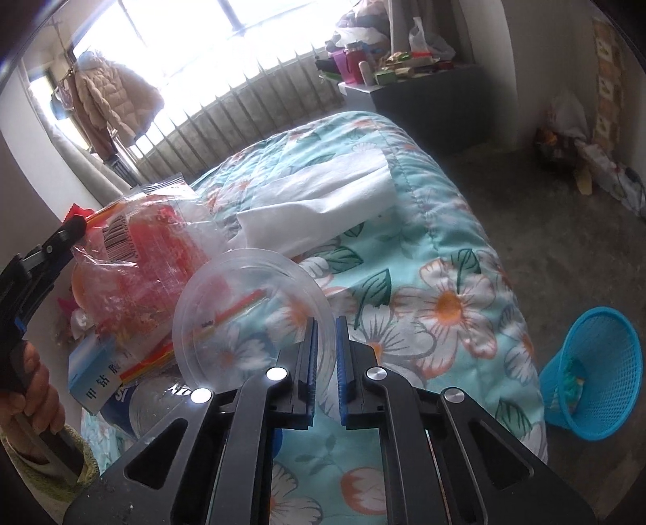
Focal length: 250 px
<question>camera to the spot at <471, 246> distance pls
Give it in mm. Leave out the unit.</question>
<answer>149</answer>
<question>Find the depth of the spot at <301, 401>. Give it in mm. Leave out the unit.</question>
<answer>70</answer>
<question>Let me know the depth of the spot at <420, 94>. Give it in mm. Leave out the unit.</question>
<answer>728</answer>
<question>Between the spot at <289, 397> and the spot at <174, 98>, what's closest to the camera?</question>
<answer>spot at <289, 397></answer>
<question>What's the camera depth reading for the spot at <220, 179> in mm? Leave out the unit.</question>
<answer>345</answer>
<question>Depth reading at the spot at <283, 72> in mm? Leave out the unit.</question>
<answer>1589</answer>
